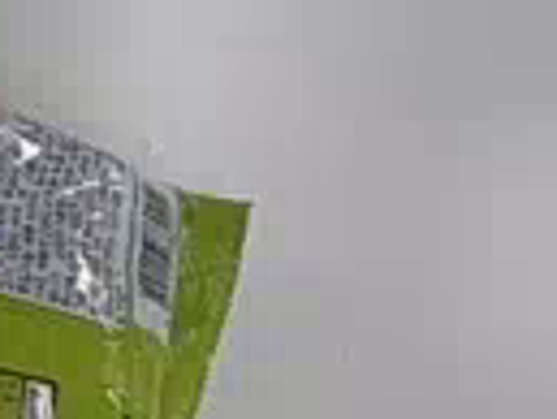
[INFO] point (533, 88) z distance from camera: 52.7 cm
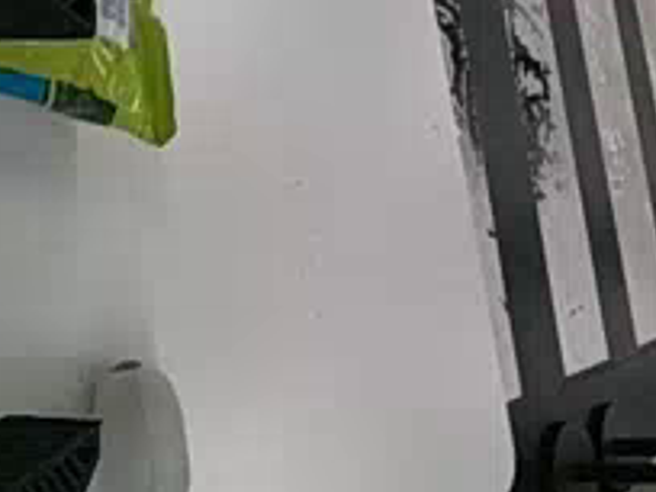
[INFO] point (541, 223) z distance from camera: 243.0 cm
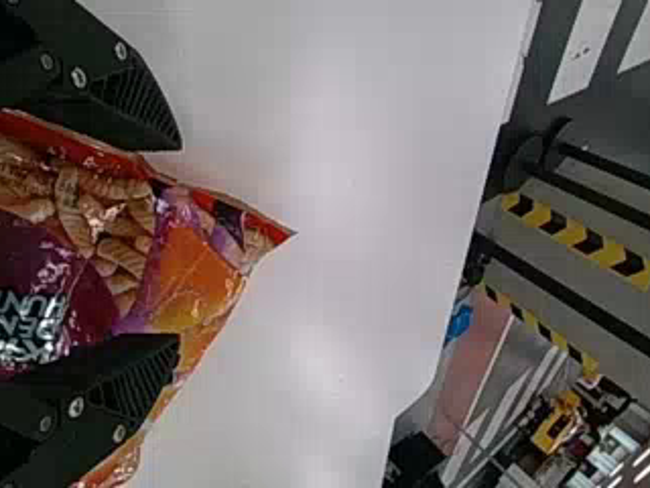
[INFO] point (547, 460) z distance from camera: 954.3 cm
